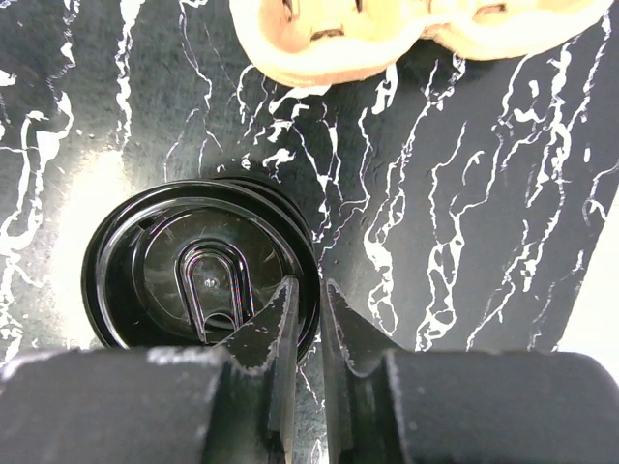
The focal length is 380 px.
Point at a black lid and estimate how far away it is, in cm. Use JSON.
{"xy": [191, 255], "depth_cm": 15.4}
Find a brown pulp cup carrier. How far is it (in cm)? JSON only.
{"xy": [321, 57], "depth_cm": 20.1}
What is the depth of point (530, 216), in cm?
29.8
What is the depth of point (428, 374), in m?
0.03
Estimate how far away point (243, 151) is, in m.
0.27
